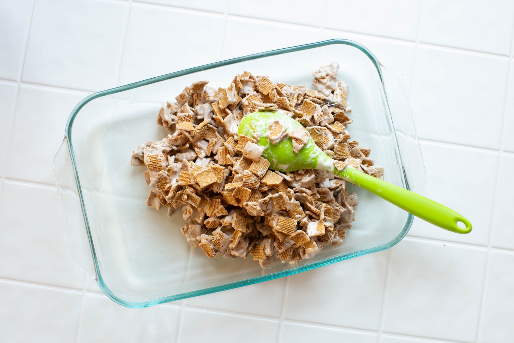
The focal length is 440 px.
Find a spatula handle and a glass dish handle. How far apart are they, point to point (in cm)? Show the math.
Spatula handle: at (409, 201), depth: about 41.3 cm
Glass dish handle: at (73, 210), depth: about 49.5 cm
Offset across the image: about 34.7 cm
Depth offset = 49.5 - 41.3 = 8.2 cm
Straight-line distance = sqrt(offset across the image^2 + depth offset^2) = sqrt(34.7^2 + 8.2^2) = 35.7 cm
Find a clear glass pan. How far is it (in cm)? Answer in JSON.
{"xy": [154, 237], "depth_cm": 49.4}
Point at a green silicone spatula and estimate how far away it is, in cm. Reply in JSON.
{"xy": [350, 175], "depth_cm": 44.4}
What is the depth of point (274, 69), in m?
0.498
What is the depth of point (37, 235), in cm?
51.9
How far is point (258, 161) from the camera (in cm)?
43.3
